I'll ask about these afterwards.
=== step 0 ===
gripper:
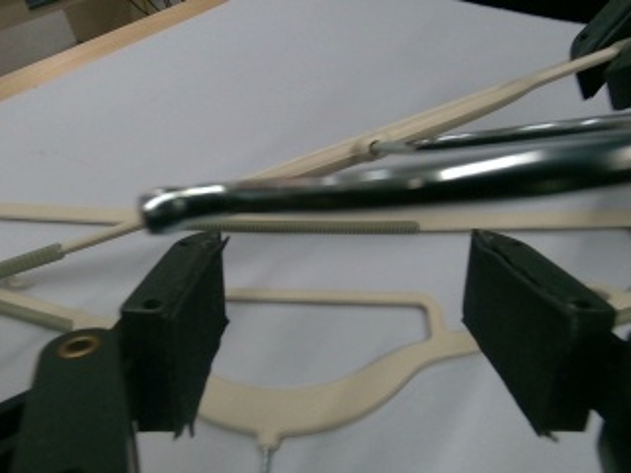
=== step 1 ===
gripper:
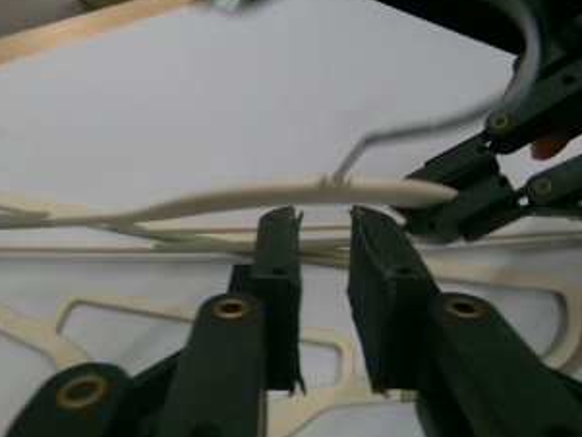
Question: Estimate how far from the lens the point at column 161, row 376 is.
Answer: 63 millimetres

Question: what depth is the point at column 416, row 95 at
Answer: 384 millimetres

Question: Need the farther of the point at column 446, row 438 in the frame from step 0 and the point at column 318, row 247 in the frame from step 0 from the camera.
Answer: The point at column 318, row 247 in the frame from step 0

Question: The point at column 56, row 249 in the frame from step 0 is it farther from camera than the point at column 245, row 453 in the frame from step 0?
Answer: Yes

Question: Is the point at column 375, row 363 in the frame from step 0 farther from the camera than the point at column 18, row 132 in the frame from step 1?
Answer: No

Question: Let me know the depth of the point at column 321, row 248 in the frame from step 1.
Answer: 255 millimetres

